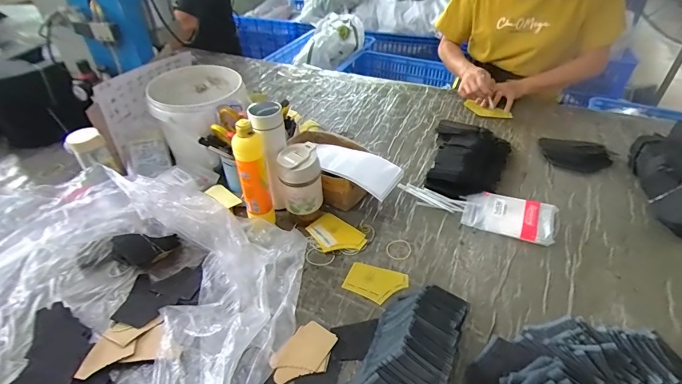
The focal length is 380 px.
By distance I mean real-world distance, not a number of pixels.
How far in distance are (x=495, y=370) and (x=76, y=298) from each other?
671mm

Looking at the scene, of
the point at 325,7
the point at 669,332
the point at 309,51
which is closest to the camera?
the point at 669,332

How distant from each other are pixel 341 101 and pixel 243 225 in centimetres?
62.1

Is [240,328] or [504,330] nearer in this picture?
[240,328]

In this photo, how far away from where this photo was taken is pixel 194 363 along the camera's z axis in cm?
53.2

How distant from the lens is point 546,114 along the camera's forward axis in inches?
42.63

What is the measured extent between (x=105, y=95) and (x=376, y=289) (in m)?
0.661

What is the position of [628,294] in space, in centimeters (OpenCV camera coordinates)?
(48.0, 17.2, 63.1)

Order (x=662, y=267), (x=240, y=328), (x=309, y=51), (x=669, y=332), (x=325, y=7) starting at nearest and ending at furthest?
(x=240, y=328) < (x=669, y=332) < (x=662, y=267) < (x=309, y=51) < (x=325, y=7)

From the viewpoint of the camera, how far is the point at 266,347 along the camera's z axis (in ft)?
1.773

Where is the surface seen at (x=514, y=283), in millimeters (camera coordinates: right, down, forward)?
(305, 161, 661)

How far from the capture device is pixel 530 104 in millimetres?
1110

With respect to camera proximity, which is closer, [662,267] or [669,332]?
[669,332]

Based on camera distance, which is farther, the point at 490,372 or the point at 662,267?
the point at 662,267

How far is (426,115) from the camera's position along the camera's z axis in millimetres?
1099

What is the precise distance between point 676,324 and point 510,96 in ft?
2.334

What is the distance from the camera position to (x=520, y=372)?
50.6cm

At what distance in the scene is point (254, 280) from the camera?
0.593 m

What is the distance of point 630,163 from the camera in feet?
2.892

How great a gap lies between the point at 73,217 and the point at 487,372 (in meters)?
0.639

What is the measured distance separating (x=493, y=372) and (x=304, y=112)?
83.8 centimetres

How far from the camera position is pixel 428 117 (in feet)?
3.570

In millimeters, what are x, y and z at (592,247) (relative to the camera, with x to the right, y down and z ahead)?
(475, 105, 713)
